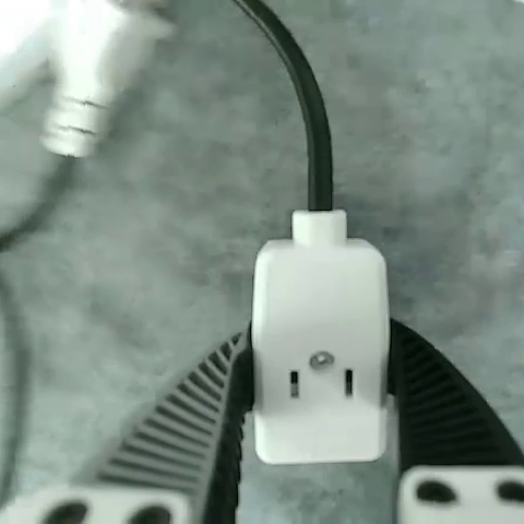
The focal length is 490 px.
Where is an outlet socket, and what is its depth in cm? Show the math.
Pixel: (320, 307)
Opposite edges: (317, 212), (324, 462)
Size in the image = sqrt((324 - 317)**2 + (462 - 212)**2) = 250 px
Physical size ~ 5.7 cm
Depth = focal length * physical size / size in the image = 490 * 5.7 / 250 = 11.2 cm
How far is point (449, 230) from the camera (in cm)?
12.3
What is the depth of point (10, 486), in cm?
15.1
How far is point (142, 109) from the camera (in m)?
0.121
